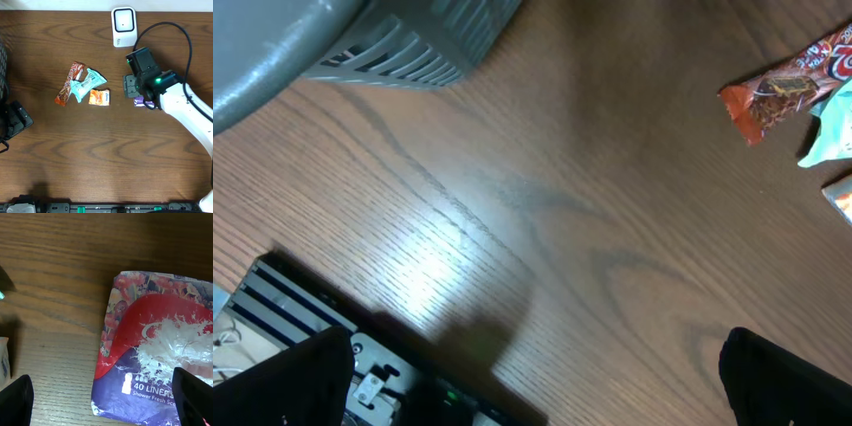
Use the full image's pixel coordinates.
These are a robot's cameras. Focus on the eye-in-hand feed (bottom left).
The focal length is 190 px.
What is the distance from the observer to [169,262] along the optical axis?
20.8 cm

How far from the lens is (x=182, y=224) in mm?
210

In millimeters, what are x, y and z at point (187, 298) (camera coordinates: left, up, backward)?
(-62, 16, -150)

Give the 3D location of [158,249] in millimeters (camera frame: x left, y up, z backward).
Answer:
(-55, 75, -208)

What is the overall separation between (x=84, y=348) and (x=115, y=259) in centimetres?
10.0

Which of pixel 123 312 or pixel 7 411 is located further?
pixel 123 312

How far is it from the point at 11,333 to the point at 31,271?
0.070 metres

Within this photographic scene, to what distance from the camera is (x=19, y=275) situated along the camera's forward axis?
7.97 inches

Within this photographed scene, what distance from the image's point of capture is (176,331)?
0.478ft

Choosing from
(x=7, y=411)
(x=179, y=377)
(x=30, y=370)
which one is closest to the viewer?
(x=7, y=411)

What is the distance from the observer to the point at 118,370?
147 millimetres

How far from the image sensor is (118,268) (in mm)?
206

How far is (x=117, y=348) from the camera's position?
149mm

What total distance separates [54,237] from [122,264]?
80 mm

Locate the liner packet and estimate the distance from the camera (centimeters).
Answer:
(187, 349), 14.4 centimeters

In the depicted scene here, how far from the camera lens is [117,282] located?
0.506 feet

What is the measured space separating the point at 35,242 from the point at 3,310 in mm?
82

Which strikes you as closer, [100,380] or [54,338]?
[100,380]
